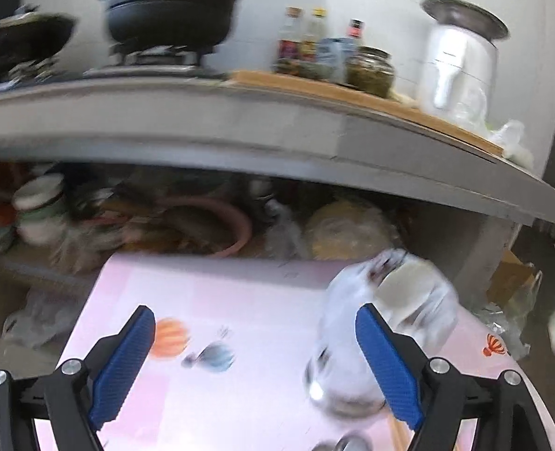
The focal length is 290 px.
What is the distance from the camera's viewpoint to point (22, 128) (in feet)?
0.863

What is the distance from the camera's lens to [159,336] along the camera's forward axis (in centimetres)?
33.5

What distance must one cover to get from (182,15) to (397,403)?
546 mm

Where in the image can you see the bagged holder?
[390,310]

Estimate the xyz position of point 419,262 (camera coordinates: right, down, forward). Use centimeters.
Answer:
(14.7, 3.7, 26.7)

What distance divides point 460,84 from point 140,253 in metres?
0.825

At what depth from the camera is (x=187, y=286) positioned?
16.32 inches

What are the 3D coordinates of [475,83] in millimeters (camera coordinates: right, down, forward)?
(528, -372, 550)

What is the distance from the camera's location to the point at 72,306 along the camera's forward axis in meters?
0.757

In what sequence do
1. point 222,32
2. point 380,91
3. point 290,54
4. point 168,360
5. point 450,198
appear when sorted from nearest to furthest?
point 168,360 < point 450,198 < point 222,32 < point 380,91 < point 290,54

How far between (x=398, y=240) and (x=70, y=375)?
0.736m

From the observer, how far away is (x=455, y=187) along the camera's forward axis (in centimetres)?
36.5

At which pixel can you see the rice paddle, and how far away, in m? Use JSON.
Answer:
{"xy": [406, 285], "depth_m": 0.274}

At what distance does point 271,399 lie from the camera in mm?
293

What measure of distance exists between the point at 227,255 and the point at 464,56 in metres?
0.765

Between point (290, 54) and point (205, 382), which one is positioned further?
point (290, 54)

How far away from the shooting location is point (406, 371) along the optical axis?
0.242 ft

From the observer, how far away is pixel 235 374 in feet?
1.034

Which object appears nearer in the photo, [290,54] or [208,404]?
[208,404]
